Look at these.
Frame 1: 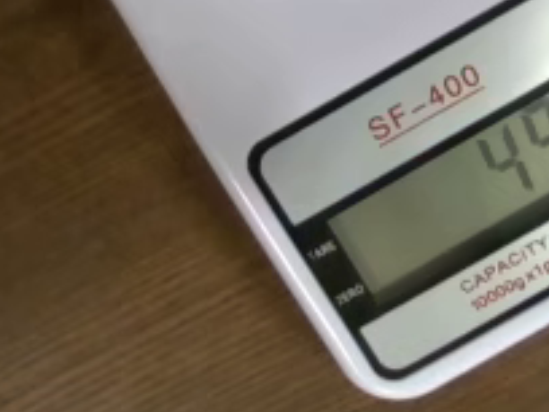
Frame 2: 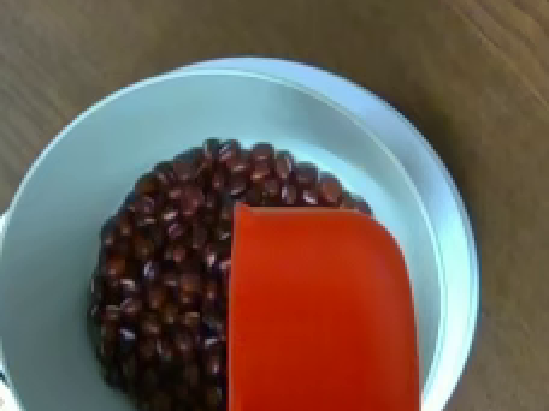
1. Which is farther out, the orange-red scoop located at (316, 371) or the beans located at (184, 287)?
The beans
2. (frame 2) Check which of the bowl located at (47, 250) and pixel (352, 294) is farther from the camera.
The bowl located at (47, 250)
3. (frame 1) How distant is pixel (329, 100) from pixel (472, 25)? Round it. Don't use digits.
Three centimetres
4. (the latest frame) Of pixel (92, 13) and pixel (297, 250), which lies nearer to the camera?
Pixel (297, 250)
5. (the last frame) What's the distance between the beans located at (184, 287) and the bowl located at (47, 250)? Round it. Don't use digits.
Four centimetres
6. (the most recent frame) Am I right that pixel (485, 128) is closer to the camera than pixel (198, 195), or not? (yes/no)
No
